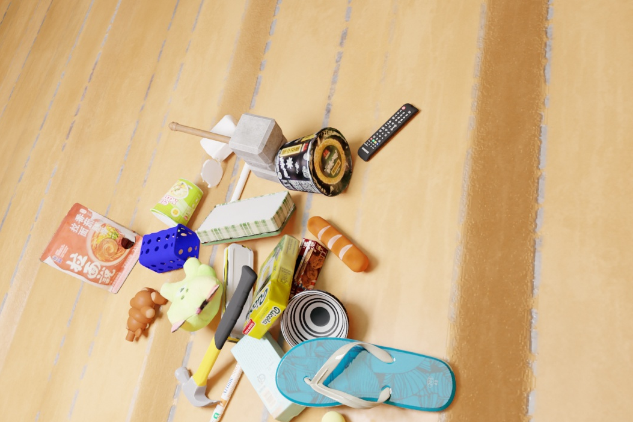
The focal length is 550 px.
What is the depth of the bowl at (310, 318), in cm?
99.8
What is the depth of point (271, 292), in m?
1.024
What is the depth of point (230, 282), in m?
1.119
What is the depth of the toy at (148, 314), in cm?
128.5
